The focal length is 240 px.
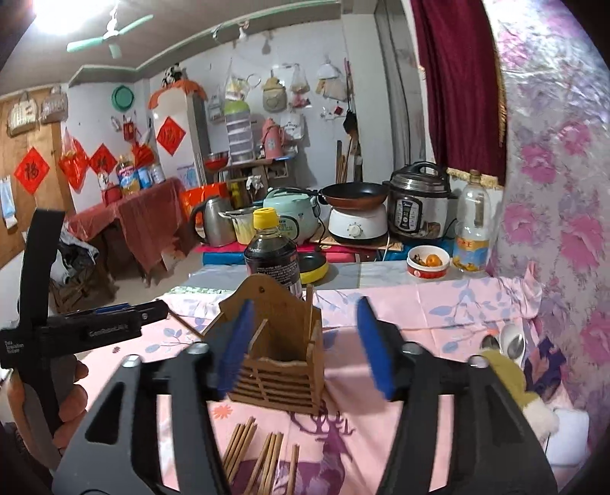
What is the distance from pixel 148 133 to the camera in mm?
2213

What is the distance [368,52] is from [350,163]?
44.90 inches

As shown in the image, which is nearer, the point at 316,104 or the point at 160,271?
the point at 160,271

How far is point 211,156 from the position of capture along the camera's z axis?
1.89 metres

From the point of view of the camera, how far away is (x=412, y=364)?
0.238ft

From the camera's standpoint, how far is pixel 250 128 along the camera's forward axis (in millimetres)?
1925

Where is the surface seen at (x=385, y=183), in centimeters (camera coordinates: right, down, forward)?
(32.6, -24.6, 89.7)

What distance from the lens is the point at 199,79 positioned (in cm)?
197.8

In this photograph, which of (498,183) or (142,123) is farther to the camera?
(142,123)

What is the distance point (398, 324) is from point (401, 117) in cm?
200.6

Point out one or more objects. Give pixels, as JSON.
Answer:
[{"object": "stuffed toy", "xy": [510, 377]}]

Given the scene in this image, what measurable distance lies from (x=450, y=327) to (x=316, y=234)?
25.53 inches

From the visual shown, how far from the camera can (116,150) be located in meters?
1.91

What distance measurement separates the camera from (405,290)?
1.656 feet

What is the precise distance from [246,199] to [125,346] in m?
1.81

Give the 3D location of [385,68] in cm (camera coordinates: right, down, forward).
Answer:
(72.2, -158.1, 159.2)

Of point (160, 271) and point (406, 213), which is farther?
point (160, 271)

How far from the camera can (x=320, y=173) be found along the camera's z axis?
2.34 m
